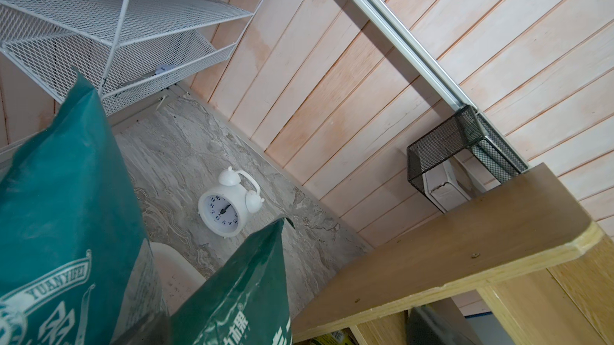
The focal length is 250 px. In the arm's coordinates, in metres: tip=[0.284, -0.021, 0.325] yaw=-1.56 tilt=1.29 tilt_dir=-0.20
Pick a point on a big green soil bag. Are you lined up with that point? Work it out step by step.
Big green soil bag: at (30, 256)
Going straight down, the gripper lands at: (234, 341)
Gap right in the picture: about -0.092 m
Gap up in the picture: about 0.021 m
Picture right, in the arm's axes = (cos(yaw), sin(yaw)) = (cos(-1.56), sin(-1.56)) = (0.011, -1.000)
Picture up, in the arm's axes = (-sin(yaw), cos(yaw)) = (1.000, 0.011)
Move = gap right * picture right + gap up * picture up = -0.092 * (0.011, -1.000) + 0.021 * (1.000, 0.011) = (0.020, 0.092) m
Target = tip + move = (0.284, -0.021) + (0.020, 0.092) = (0.304, 0.071) m
Length of the move = sqrt(0.020^2 + 0.092^2) = 0.094 m
Lined up (within 0.02 m)? 0.094 >= 0.02, so no
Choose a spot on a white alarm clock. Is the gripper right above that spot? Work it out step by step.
White alarm clock: at (227, 208)
Going straight down, the gripper lands at: (234, 341)
Gap right in the picture: about 0.055 m (as if seen from straight overhead; perspective puts the point's pixel left of the landing spot)
Gap up in the picture: about 0.219 m
Picture right, in the arm's axes = (cos(yaw), sin(yaw)) = (cos(-1.56), sin(-1.56)) = (0.011, -1.000)
Picture up, in the arm's axes = (-sin(yaw), cos(yaw)) = (1.000, 0.011)
Move = gap right * picture right + gap up * picture up = 0.055 * (0.011, -1.000) + 0.219 * (1.000, 0.011) = (0.220, -0.053) m
Target = tip + move = (0.284, -0.021) + (0.220, -0.053) = (0.504, -0.074) m
Length of the move = sqrt(0.220^2 + (-0.053)^2) = 0.226 m
Lined up (within 0.02 m)? 0.226 >= 0.02, so no
